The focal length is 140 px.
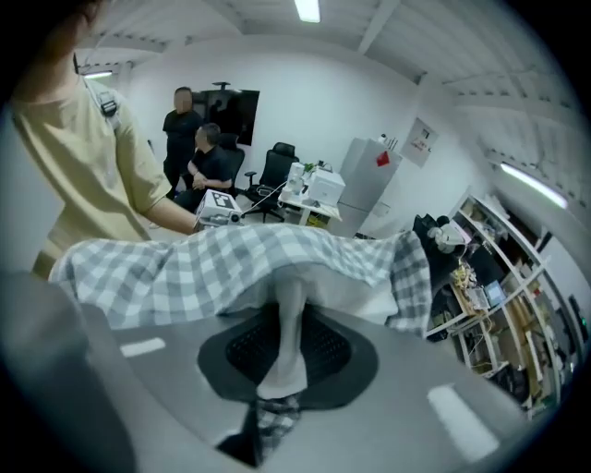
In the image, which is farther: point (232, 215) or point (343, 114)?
point (343, 114)

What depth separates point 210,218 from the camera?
0.258 metres

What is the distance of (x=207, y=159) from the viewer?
2.937 feet

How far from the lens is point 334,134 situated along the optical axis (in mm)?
1458

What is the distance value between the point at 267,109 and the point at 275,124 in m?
0.223

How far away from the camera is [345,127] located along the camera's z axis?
4.570ft

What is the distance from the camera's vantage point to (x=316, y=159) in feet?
5.445

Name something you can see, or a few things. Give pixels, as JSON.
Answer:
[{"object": "white pillow", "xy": [287, 324]}]

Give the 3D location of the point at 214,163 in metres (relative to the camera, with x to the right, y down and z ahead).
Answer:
(-0.638, -0.556, 0.909)

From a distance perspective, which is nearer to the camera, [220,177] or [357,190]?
[220,177]

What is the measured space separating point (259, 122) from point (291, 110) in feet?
1.379

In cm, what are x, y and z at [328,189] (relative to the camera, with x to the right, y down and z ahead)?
(27.6, -40.0, 117.8)

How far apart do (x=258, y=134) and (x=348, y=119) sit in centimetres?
114.7

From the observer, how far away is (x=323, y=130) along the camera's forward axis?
1.447 meters

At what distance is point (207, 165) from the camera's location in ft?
2.994

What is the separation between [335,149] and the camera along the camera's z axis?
5.119ft

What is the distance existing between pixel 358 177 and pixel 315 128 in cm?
82.2
